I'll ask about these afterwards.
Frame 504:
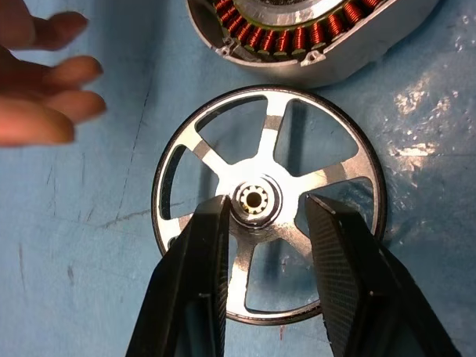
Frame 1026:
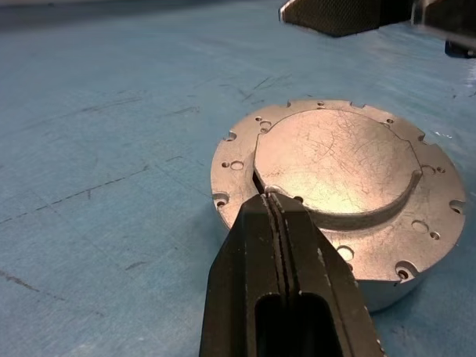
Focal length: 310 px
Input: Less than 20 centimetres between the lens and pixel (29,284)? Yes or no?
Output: yes
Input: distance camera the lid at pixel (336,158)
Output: 11.7 centimetres
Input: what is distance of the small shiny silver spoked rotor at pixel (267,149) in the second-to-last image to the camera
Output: 13.1 centimetres
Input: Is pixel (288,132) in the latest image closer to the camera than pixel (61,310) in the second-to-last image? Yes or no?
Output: yes
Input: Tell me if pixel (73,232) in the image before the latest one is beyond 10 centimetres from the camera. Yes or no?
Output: yes
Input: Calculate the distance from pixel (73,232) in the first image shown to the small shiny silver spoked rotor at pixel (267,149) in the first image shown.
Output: 15.0 centimetres
